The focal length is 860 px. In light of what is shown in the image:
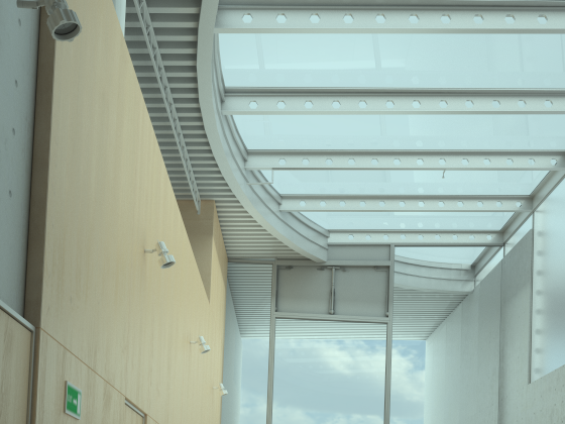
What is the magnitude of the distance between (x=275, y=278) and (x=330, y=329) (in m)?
1.26

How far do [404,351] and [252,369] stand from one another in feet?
8.49

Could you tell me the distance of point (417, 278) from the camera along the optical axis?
14918 mm

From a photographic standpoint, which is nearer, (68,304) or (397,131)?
(68,304)

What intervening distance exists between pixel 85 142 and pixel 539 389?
912 cm

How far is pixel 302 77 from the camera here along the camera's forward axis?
999 centimetres

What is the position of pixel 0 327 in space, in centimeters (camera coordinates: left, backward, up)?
(105, -328, -43)

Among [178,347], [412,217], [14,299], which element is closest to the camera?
[14,299]

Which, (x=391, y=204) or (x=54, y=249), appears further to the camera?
(x=391, y=204)

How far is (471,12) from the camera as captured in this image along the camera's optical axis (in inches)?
342

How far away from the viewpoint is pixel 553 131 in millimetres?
11335

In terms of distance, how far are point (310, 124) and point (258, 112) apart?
107cm

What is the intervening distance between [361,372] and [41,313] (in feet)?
36.4

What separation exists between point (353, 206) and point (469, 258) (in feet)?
9.06

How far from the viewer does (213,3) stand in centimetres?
761

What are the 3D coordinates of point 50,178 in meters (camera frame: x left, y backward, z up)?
(0.98, -3.95, 0.12)

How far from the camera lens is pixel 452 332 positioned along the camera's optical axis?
575 inches

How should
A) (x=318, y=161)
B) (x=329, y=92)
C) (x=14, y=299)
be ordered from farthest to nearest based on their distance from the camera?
(x=318, y=161) → (x=329, y=92) → (x=14, y=299)

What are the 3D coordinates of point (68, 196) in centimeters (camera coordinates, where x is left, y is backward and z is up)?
(98, -423, 5)

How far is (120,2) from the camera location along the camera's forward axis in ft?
20.5

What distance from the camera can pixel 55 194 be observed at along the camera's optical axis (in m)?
4.02

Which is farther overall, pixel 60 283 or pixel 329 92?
pixel 329 92

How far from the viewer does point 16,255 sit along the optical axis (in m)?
3.66
